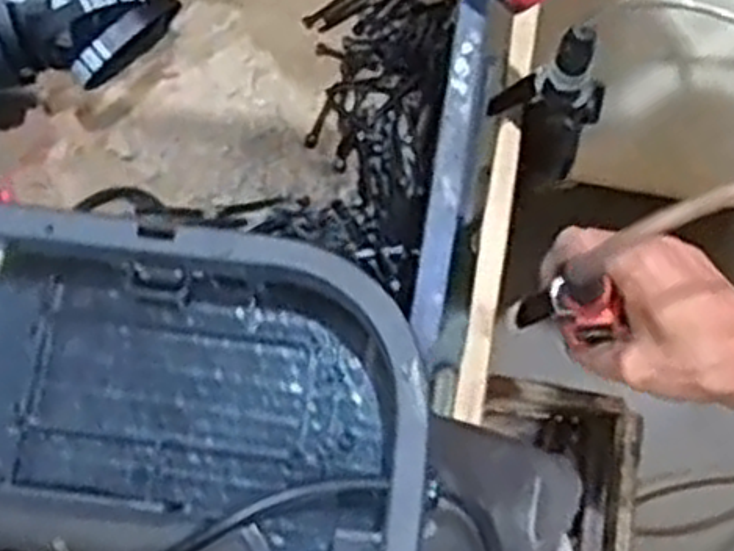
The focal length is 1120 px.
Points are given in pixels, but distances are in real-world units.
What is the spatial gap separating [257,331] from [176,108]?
38.2 cm

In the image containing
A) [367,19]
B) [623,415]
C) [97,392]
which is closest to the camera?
[97,392]

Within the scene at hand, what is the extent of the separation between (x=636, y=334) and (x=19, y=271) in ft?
1.051

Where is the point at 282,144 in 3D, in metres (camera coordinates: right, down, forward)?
(-0.063, -0.098, 0.838)

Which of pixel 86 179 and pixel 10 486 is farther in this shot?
pixel 86 179

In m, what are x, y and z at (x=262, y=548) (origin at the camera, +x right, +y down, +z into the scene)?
(-0.044, 0.115, 0.485)

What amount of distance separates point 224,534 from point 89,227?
0.473 feet

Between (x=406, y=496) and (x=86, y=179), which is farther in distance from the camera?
(x=86, y=179)

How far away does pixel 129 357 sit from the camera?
1.648 ft

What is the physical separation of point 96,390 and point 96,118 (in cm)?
39.7

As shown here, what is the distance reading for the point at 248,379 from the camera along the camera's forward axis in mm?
500

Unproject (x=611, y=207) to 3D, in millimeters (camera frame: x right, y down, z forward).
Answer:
(287, -80, 1308)

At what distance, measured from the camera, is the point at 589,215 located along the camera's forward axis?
132.3 cm

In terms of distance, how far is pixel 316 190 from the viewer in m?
0.830

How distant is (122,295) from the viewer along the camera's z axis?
0.507 m

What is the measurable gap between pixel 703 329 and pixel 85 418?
0.310 m

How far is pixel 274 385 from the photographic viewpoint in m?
0.499

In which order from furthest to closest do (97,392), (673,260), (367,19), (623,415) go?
1. (367,19)
2. (623,415)
3. (673,260)
4. (97,392)

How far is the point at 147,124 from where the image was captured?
0.840 meters

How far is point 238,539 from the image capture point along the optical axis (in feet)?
1.620

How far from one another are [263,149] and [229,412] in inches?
14.76

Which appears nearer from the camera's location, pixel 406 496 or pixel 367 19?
pixel 406 496

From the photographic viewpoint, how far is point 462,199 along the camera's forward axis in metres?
0.676
